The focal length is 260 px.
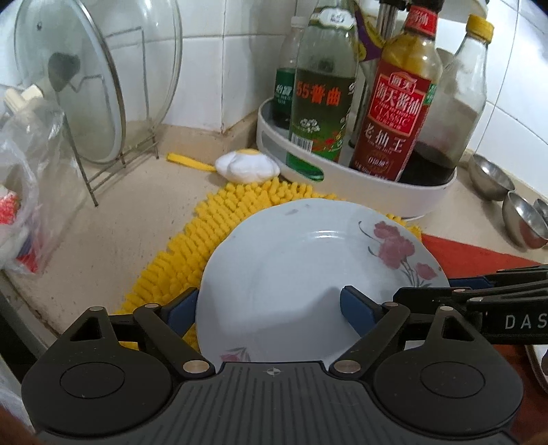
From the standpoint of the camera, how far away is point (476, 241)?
0.28 meters

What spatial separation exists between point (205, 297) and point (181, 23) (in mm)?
271

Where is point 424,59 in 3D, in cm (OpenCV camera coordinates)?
(13.4, -15.1, 15.9)

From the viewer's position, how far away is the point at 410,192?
234 mm

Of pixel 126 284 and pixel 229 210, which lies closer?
pixel 126 284

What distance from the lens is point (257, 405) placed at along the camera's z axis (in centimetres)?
4.7

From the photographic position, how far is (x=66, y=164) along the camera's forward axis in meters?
0.21

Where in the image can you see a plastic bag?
(21,205)

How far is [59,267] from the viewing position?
19.6cm

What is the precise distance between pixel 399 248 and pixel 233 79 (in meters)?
0.27

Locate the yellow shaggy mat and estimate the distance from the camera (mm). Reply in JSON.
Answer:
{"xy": [206, 233], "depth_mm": 223}

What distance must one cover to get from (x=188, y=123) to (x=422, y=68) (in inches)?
11.27

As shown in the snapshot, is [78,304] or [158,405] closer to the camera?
[158,405]

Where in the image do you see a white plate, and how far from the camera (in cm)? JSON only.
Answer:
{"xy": [308, 260], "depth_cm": 16.8}

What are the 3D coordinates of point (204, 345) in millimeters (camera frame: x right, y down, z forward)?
(-35, 58, 120)

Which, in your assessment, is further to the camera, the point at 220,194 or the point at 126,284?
the point at 220,194

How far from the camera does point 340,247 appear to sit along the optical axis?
178 millimetres

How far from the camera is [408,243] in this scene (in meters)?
0.18

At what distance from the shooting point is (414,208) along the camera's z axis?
9.97 inches

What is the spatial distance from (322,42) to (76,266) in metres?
0.32
